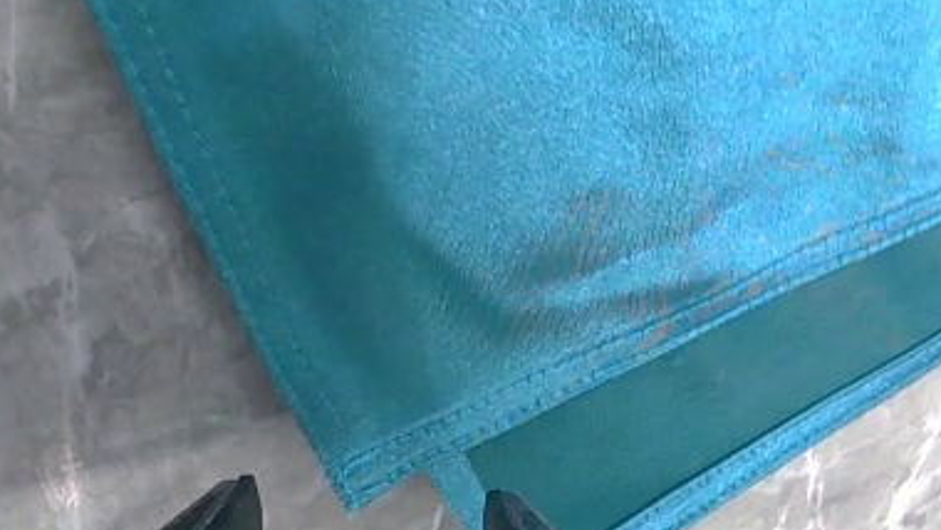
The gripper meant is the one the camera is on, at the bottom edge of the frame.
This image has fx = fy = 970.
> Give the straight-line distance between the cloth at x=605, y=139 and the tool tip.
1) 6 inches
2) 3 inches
2) 3 inches
